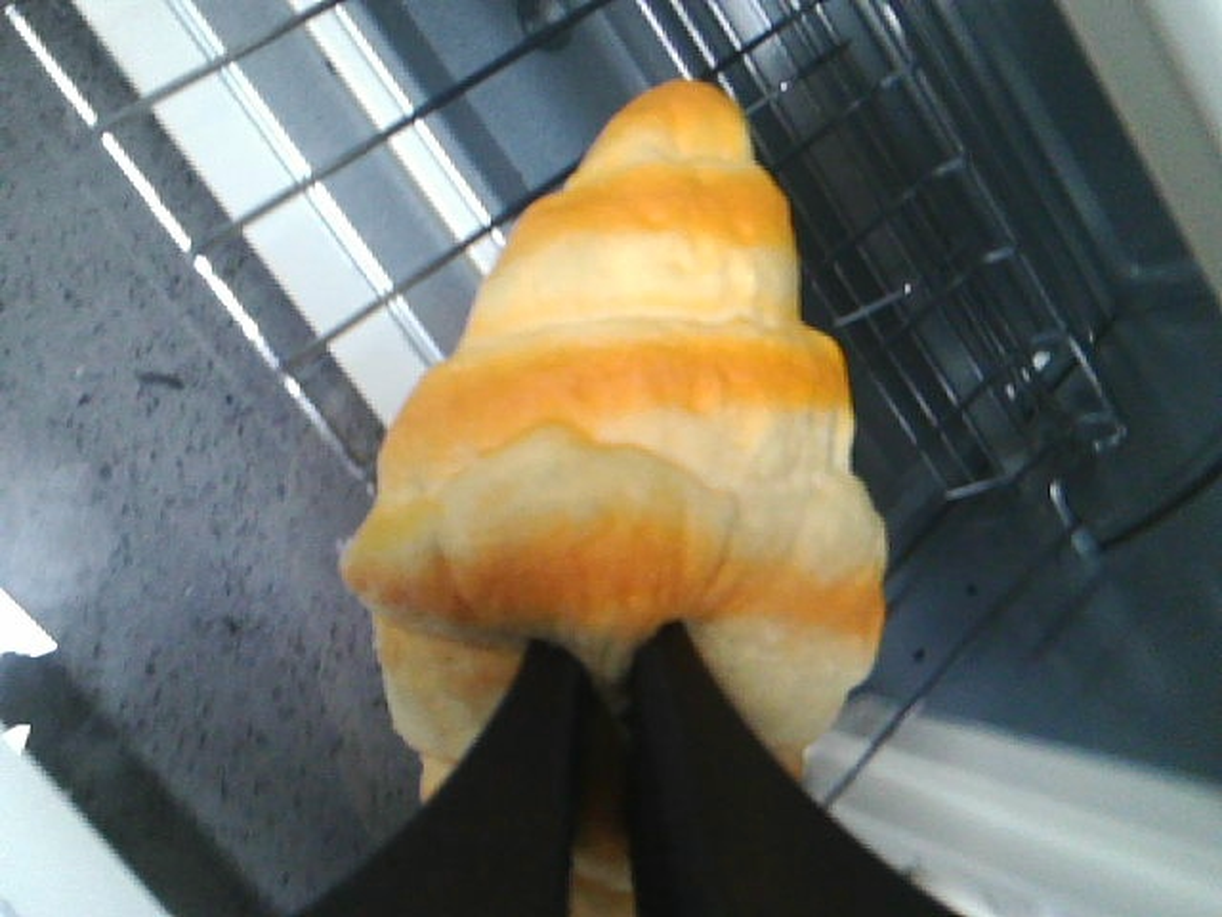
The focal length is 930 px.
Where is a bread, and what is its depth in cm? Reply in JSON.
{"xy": [621, 463], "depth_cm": 10.9}
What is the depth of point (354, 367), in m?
0.201
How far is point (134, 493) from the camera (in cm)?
21.3
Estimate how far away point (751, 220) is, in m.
0.126
